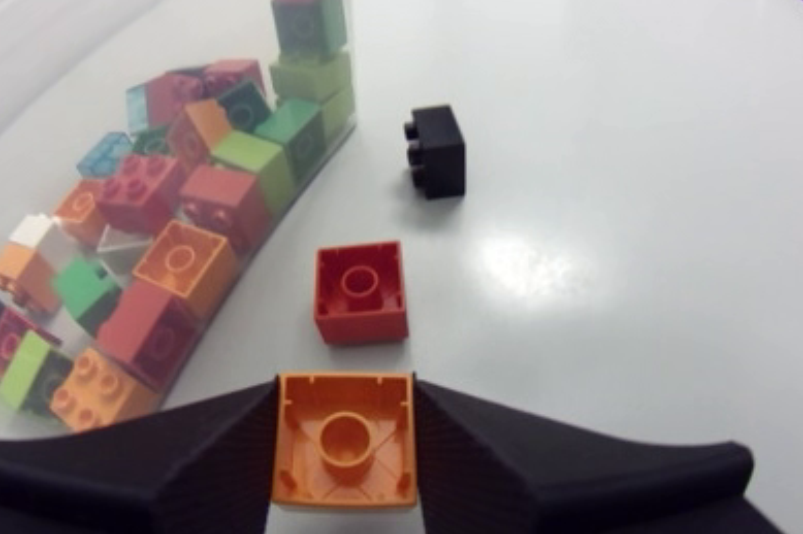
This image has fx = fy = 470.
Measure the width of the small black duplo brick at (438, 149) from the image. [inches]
Around 1.0 inches, I'd say.
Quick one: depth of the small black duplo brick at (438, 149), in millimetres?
It's 189 millimetres away.
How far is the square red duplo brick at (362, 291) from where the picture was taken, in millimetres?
Estimated at 174 millimetres.
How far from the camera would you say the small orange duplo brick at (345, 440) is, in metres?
0.099 metres.
